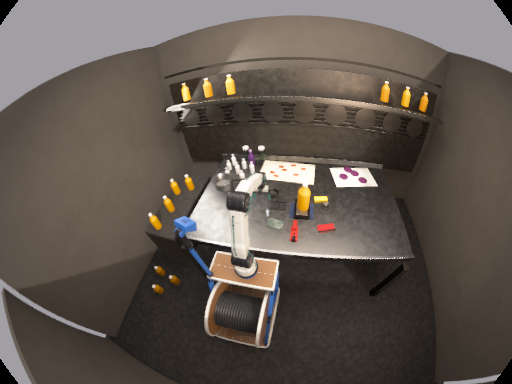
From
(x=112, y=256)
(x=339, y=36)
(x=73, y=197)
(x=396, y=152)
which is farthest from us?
(x=396, y=152)

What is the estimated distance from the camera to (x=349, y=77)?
1501 mm

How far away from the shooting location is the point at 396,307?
142.1 cm

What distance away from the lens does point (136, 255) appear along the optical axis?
79.11 inches

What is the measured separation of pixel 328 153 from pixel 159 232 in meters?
2.334

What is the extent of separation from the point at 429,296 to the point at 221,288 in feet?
8.569

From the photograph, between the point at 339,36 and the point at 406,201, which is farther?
the point at 406,201

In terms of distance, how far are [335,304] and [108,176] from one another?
2.896 metres

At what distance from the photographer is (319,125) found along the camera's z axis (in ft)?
6.502

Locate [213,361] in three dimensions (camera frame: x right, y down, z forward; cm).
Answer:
(-44.3, 176.8, 130.5)

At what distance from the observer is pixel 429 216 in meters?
1.794

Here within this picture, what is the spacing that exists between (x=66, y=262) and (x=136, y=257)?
105.5 centimetres

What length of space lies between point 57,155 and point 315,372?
317.4 centimetres

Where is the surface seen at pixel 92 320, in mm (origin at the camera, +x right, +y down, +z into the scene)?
(-1854, 1457, 1112)

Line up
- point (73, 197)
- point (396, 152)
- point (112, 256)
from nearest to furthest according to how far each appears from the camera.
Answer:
point (73, 197)
point (112, 256)
point (396, 152)

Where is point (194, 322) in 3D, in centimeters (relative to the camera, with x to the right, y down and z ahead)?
(-70.0, 148.6, 164.7)

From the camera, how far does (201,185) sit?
2562 millimetres

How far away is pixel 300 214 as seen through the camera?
1.545 metres

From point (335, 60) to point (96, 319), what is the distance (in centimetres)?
383.7

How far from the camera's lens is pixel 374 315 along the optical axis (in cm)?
144.2

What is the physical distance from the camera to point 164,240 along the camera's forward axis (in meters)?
2.008

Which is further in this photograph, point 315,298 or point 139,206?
point 139,206
